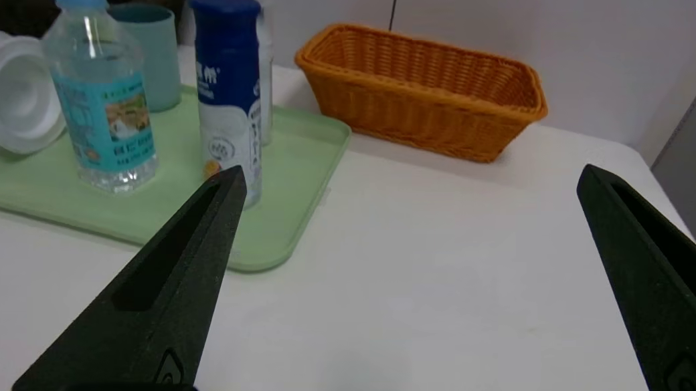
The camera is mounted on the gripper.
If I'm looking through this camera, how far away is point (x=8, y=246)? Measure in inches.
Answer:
The depth is 13.4in.
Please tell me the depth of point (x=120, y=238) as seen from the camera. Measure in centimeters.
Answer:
Depth: 35.6cm.
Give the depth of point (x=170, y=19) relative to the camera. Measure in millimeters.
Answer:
I'd estimate 476mm.
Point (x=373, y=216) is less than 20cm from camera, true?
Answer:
No.
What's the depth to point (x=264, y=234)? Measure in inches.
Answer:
14.8in from the camera.
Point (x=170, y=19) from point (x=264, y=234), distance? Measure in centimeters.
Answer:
roughly 27.2cm
